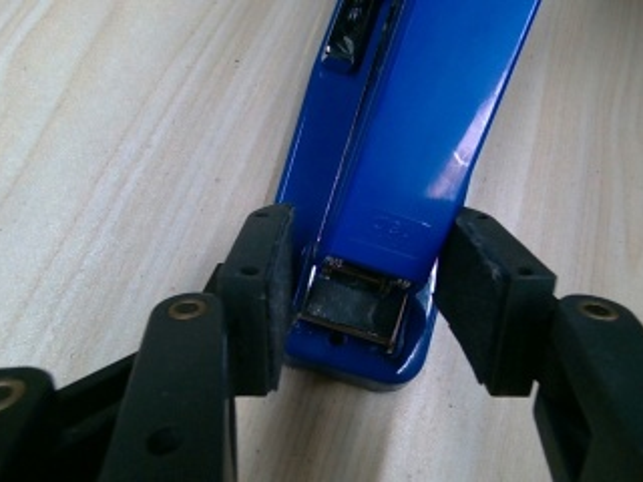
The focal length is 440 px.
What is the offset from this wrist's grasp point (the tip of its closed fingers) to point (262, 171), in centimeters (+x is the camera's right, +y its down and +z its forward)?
(-3.2, -2.3, 2.0)

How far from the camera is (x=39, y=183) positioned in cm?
12.0

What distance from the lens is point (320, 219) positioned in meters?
0.11

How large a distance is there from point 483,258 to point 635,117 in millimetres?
137

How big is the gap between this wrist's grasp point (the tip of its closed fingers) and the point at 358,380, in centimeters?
3.4

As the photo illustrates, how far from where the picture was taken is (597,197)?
0.486ft

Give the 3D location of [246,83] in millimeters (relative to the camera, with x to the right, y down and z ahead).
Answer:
(-24, -50, 139)

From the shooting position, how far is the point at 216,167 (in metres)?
0.13

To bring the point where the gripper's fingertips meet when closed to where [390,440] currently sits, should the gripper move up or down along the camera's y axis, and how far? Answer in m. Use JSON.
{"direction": "down", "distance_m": 0.051}

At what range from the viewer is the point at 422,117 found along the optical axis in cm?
8.6

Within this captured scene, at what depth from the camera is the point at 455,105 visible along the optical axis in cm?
8.6

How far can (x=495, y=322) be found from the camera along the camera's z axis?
7.3 centimetres

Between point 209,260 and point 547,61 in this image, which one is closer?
point 209,260

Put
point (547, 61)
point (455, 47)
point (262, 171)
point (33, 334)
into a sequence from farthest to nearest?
point (547, 61) → point (262, 171) → point (33, 334) → point (455, 47)

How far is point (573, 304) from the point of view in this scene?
6.9 centimetres

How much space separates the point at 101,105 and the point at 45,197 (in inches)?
1.24

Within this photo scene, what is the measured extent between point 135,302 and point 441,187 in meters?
0.08

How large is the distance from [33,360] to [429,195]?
0.10 meters

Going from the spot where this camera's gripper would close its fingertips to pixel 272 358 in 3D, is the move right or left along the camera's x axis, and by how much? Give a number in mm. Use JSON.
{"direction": "left", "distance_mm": 23}

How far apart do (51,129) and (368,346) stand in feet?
0.35

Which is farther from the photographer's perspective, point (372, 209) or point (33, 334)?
point (33, 334)

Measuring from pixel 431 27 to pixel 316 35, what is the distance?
0.07m

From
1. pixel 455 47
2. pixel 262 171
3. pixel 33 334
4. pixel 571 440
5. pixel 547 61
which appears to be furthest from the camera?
pixel 547 61

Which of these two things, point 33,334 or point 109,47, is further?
point 109,47

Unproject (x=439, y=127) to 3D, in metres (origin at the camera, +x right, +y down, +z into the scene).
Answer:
(0.023, -0.023, 0.086)

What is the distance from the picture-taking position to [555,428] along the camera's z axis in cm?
6.5

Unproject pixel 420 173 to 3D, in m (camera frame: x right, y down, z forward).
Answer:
(0.020, -0.013, 0.086)
